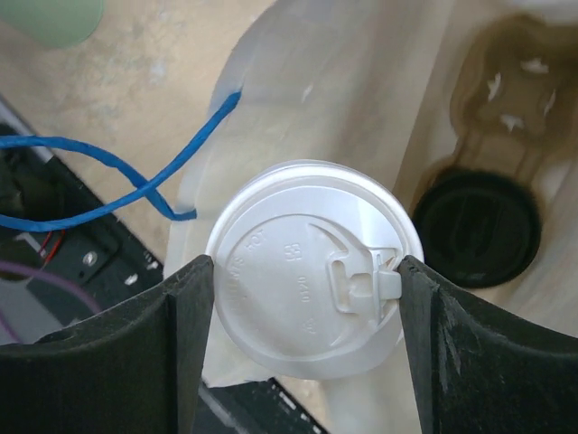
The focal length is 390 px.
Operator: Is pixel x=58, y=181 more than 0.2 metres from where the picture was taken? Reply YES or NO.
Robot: YES
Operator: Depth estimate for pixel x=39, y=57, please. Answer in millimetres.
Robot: roughly 466 millimetres
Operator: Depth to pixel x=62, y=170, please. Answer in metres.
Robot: roughly 0.460 metres
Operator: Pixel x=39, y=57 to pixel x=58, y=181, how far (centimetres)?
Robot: roughly 14.7 centimetres
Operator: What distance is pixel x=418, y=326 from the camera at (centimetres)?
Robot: roughly 11.8 centimetres
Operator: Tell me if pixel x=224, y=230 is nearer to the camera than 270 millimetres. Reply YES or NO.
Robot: YES
